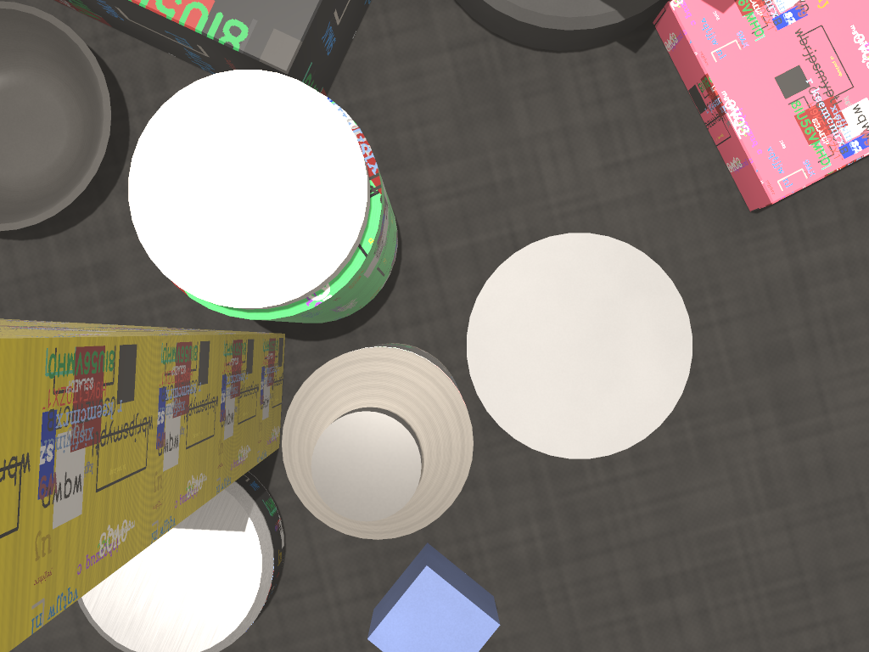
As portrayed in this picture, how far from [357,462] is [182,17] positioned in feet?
0.61

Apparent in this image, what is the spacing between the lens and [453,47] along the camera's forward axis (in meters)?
0.40

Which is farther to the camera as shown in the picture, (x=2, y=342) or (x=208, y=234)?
(x=208, y=234)

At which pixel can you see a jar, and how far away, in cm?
[262,200], 25.1 cm

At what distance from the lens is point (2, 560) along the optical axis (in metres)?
0.14

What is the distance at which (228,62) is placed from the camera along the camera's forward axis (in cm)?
35.3

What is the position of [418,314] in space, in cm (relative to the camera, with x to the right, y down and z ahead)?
(-0.7, -0.5, 39.8)

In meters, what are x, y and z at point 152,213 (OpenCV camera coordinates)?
(-0.081, -0.032, 0.251)

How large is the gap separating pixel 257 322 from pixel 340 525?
143 mm

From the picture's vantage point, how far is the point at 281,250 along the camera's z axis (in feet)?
0.82

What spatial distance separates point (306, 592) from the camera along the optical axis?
39.7cm

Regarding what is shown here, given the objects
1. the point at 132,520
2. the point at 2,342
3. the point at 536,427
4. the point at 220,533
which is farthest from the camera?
the point at 536,427

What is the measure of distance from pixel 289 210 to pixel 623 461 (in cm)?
21.5

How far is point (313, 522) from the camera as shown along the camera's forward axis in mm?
397

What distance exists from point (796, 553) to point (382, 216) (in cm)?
25.6

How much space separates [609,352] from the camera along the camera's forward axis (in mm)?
394

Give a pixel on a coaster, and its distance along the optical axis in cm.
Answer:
(579, 345), 39.4 cm

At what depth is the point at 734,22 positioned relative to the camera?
37.2 centimetres

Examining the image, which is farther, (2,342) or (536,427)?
(536,427)
